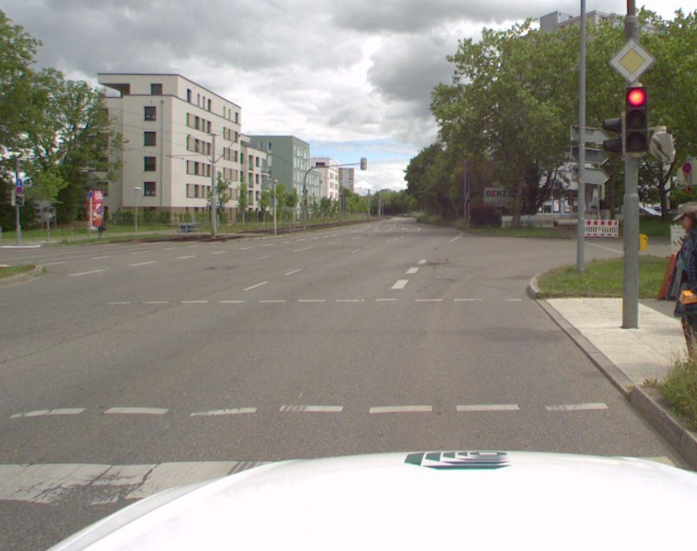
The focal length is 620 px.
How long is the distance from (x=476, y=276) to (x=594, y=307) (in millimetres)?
5196

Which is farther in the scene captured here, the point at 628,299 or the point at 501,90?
the point at 501,90

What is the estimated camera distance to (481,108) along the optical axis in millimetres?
40784

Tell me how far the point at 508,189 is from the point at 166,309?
46.2 m

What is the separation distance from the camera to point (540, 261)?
61.5 feet

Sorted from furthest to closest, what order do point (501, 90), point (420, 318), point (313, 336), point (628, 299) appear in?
point (501, 90)
point (628, 299)
point (420, 318)
point (313, 336)

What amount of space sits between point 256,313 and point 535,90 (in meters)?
38.5

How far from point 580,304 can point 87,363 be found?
6982mm

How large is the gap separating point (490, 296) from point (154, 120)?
2774 inches

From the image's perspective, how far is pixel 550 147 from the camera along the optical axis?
41440mm

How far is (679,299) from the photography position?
525 cm

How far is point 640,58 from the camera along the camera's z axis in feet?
23.7

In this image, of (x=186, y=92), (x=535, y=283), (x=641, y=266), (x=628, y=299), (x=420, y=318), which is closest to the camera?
(x=420, y=318)

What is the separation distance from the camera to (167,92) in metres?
75.8

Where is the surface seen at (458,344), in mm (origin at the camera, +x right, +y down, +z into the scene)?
(1355, 807, 7453)

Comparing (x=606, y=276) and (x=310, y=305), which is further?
(x=606, y=276)

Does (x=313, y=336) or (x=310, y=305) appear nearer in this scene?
(x=313, y=336)

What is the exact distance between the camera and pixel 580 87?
13108 mm

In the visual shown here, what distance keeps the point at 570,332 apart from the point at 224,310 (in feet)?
18.6

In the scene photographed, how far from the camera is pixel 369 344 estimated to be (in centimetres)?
766

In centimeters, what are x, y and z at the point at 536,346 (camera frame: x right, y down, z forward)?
(219, 82, 705)

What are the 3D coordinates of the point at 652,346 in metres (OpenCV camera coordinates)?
(3.35, 0.78, 6.52)

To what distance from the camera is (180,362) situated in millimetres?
7139
